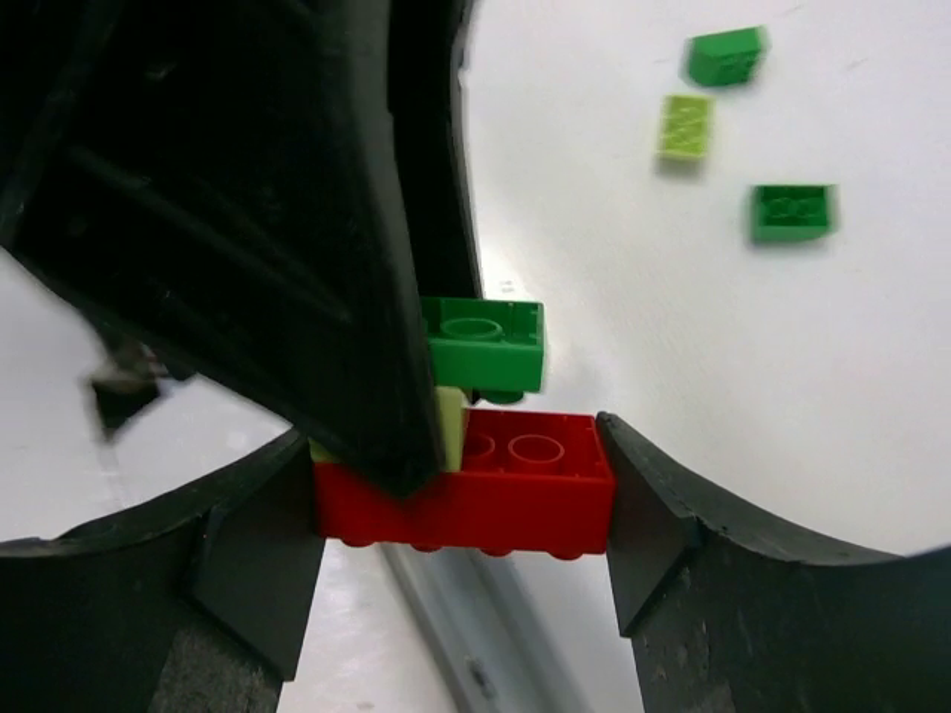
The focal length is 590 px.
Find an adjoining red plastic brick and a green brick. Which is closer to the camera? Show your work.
Adjoining red plastic brick: pixel (532, 486), depth ≈ 11.9 cm
Green brick: pixel (724, 58), depth ≈ 39.4 cm
Compare the depths: 11.9 < 39.4
Answer: adjoining red plastic brick
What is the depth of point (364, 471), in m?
0.108
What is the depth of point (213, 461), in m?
0.385
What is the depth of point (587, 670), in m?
0.327
